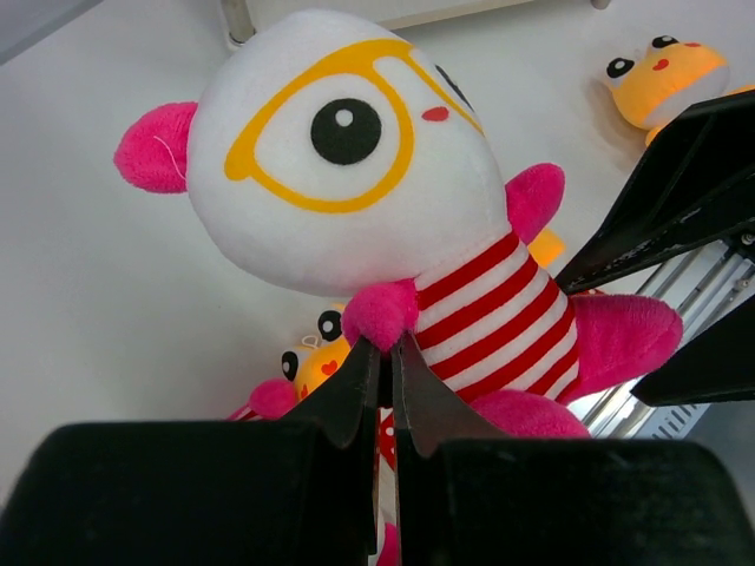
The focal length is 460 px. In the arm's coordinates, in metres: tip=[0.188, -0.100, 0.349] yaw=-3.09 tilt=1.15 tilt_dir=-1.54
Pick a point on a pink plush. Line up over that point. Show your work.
Pink plush: pixel (150, 153)
Where the gripper would land: (378, 393)
Error right in the image ≈ -0.081 m
Error up in the image ≈ 0.064 m
Image right, in the arm's axes = (cos(yaw), sin(yaw)) = (cos(-3.09), sin(-3.09)) = (-0.999, -0.052)
Image up, in the arm's axes = (-sin(yaw), cos(yaw)) = (0.052, -0.999)
Move = error right · image right + error up · image up = -0.081 · (-0.999, -0.052) + 0.064 · (0.052, -0.999) = (0.084, -0.060) m
Goal = tip + move = (0.188, -0.100) + (0.084, -0.060) = (0.272, -0.160) m
Distance to move = √(0.084² + (-0.060)²) = 0.103 m
Lined up to begin with (within 0.02 m)? 0.103 ≥ 0.02, so no
